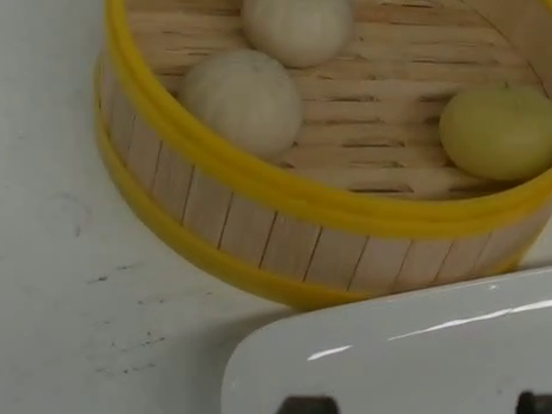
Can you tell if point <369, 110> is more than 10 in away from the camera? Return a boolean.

True

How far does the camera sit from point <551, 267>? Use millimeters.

492 mm

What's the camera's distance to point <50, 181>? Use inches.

18.3 in

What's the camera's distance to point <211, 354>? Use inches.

16.6 in

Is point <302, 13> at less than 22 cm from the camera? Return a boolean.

False

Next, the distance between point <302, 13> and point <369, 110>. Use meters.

0.054 m

